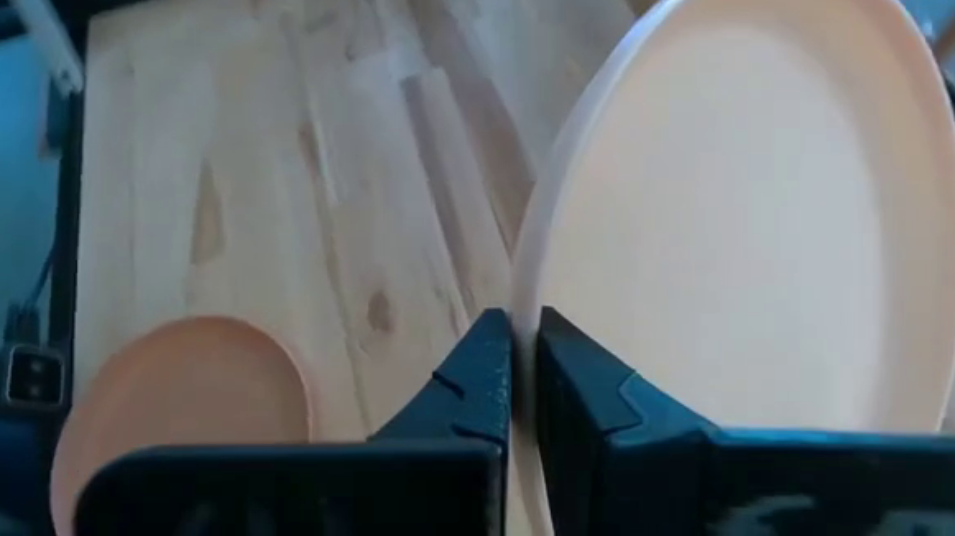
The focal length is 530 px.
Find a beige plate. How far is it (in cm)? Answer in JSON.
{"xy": [201, 385], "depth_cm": 40.5}
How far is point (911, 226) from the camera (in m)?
0.18
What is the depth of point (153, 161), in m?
0.50
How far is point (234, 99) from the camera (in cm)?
52.5
